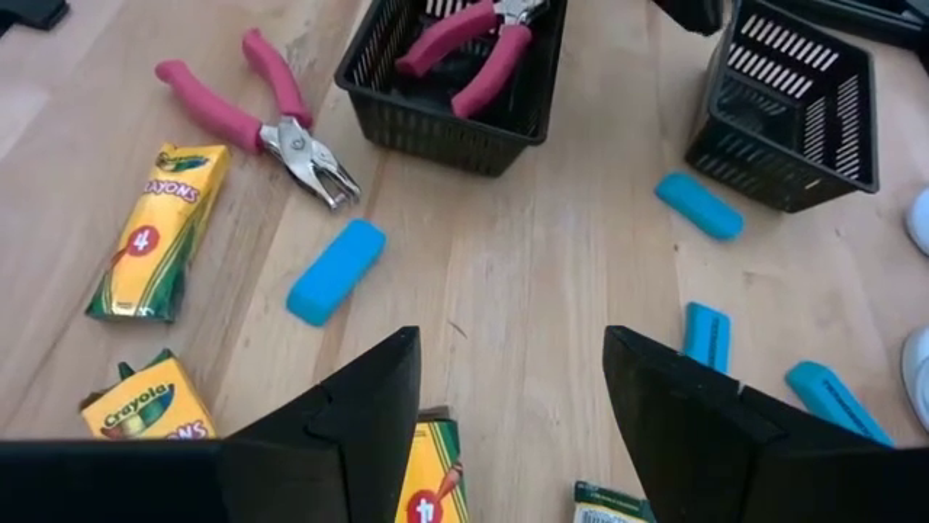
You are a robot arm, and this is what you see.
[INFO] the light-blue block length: 6.0 cm
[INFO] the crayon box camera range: 19.1 cm
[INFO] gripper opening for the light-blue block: 2.4 cm
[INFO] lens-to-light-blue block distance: 23.4 cm
